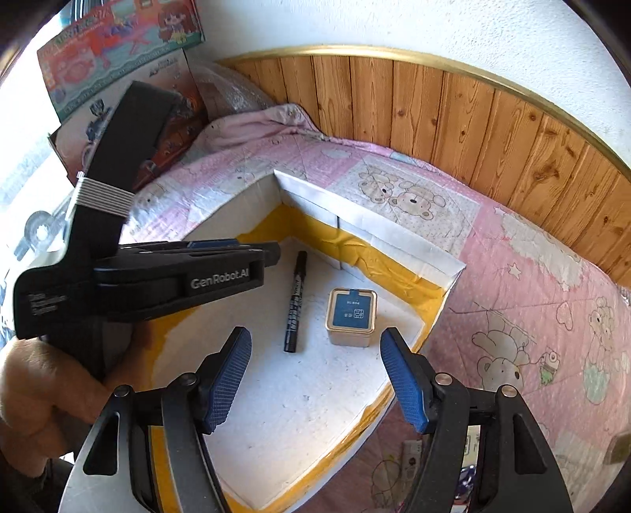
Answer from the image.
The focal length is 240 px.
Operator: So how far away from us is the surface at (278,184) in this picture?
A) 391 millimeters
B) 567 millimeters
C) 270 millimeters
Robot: C)
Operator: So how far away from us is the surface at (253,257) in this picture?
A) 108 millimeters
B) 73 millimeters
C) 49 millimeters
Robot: A)
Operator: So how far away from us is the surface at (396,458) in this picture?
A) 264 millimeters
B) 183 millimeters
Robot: B)
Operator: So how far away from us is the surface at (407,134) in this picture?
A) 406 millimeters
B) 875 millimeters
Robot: A)
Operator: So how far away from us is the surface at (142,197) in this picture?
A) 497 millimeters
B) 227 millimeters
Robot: A)
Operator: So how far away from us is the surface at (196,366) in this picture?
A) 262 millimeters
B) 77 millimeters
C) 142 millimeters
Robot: A)
